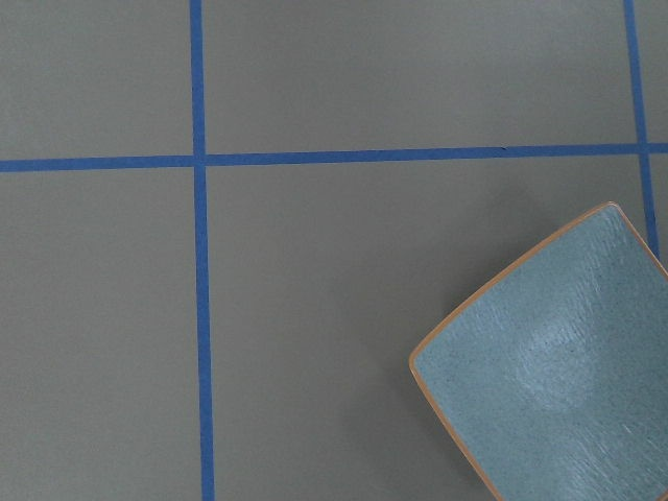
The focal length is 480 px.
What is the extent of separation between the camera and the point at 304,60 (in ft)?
1.41

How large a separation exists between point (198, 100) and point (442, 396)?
1.027 feet

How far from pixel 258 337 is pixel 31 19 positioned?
1.097ft

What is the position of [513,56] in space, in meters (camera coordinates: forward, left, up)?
(0.446, -0.165, 0.180)

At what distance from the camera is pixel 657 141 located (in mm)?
452

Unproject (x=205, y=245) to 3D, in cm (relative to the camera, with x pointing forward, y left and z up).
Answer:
(41.0, 10.9, 0.6)

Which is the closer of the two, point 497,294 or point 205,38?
point 497,294

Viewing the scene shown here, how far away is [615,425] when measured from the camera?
14.61 inches

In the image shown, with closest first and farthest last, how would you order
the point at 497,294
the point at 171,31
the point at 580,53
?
1. the point at 497,294
2. the point at 171,31
3. the point at 580,53

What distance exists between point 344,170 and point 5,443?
355 mm

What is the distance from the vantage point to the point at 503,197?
0.43m

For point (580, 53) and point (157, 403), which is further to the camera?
point (580, 53)

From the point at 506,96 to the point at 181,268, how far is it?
32.8 centimetres

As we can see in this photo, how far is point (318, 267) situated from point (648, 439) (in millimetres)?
289

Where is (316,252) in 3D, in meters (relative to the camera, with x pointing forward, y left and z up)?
(0.417, 0.015, 0.000)

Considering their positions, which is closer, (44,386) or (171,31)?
(44,386)

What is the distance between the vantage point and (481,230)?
430 mm

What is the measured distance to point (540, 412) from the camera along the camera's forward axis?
36.9 centimetres

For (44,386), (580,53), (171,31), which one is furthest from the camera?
(580,53)

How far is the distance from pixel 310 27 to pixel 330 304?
0.25 meters

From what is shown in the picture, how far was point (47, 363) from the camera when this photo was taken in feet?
1.29

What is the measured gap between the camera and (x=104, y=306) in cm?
39.9

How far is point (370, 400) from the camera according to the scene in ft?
1.35
